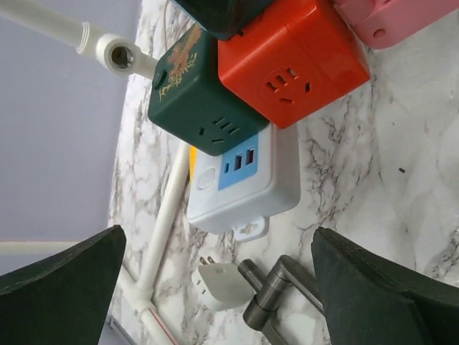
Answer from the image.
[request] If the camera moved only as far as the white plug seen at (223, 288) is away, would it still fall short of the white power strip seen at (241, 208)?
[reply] No.
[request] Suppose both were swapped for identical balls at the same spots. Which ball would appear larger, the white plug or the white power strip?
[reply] The white power strip.
